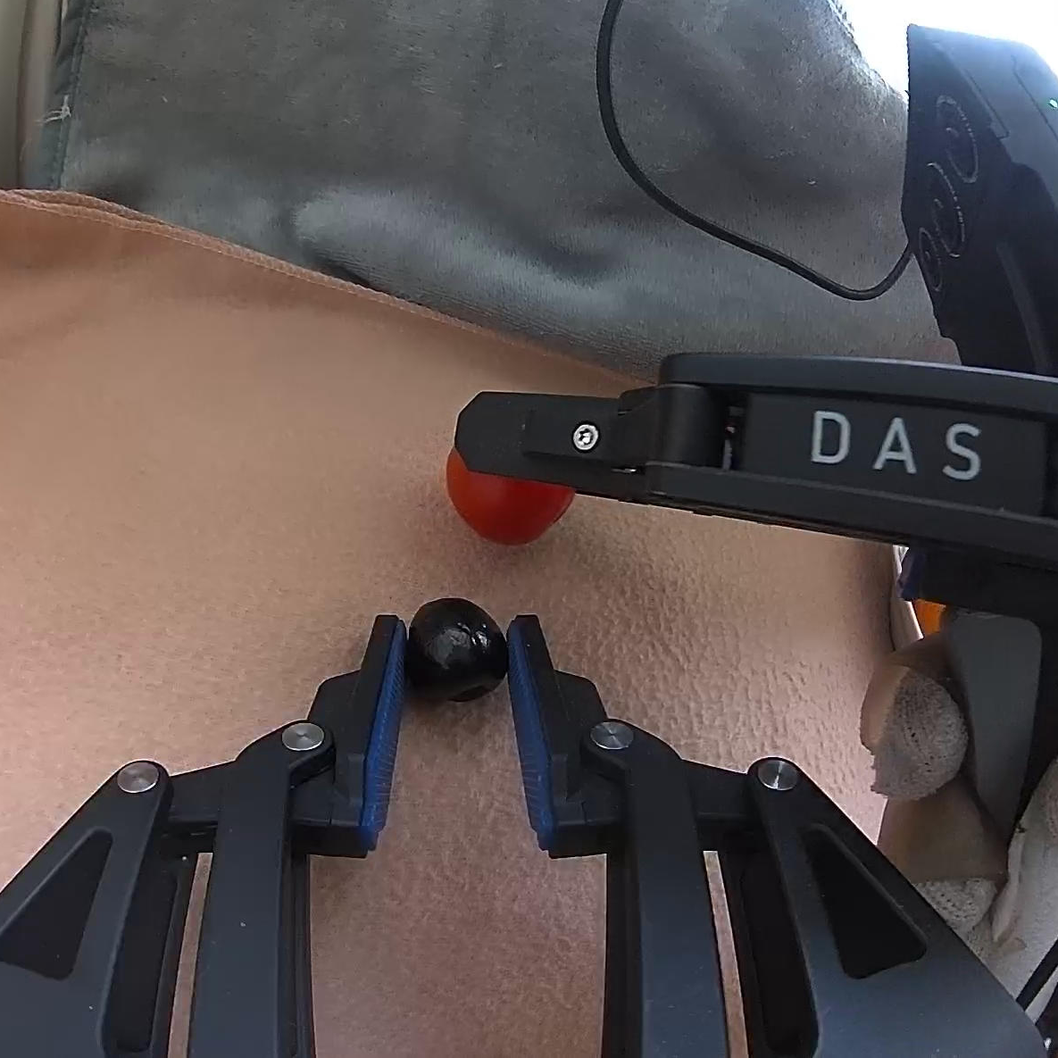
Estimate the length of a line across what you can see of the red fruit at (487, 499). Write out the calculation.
Actual size ≈ 3.0 cm
Opposite edges: (447, 486), (555, 522)
Size in the image = √((555 - 447)² + (522 - 486)²) = 114 px
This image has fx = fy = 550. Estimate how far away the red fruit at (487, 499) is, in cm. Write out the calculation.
Distance from the camera = focal length · actual size / size in the image = 550 · 3.0 / 114 = 14.5 cm
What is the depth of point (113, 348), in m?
0.144
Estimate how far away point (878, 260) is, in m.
0.162
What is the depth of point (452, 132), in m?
0.154
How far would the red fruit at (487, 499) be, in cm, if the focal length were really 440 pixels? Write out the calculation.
Distance from the camera = focal length · actual size / size in the image = 440 · 3.0 / 114 = 11.6 cm
